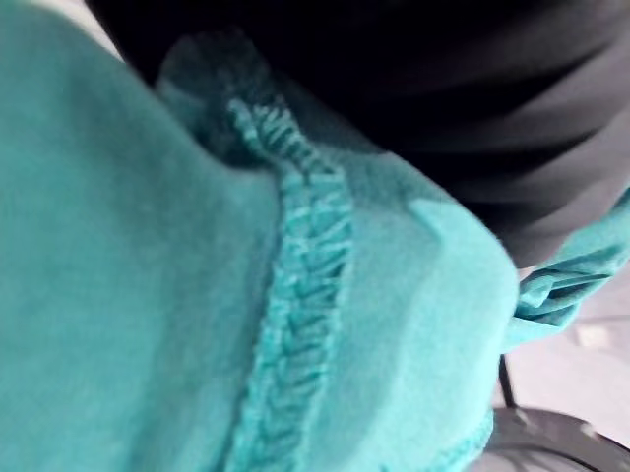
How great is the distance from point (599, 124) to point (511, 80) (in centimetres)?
3.0

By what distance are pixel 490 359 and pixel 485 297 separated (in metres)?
0.017

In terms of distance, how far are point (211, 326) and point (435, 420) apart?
52 millimetres

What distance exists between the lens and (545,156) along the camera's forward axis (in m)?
0.073

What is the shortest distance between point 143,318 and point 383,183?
49 millimetres

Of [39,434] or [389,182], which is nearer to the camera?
[39,434]

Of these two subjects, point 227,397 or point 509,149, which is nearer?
point 227,397

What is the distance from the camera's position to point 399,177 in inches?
2.52

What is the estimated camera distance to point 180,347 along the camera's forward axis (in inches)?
1.88

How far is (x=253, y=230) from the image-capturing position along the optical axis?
0.162ft

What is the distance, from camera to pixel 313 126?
0.062 meters

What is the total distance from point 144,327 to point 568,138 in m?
0.099

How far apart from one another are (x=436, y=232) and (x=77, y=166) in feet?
0.203

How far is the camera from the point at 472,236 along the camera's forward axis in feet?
0.219

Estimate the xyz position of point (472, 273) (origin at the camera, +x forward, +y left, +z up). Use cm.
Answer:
(6.6, -3.3, -0.6)

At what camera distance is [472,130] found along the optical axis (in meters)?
0.067

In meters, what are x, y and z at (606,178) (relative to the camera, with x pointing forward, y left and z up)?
(0.080, -0.077, 0.018)

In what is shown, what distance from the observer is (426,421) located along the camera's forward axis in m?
0.064

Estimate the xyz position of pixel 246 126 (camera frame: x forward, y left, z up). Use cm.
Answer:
(5.4, 1.4, 2.2)

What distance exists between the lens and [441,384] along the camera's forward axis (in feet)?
0.211

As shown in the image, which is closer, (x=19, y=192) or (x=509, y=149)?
(x=19, y=192)
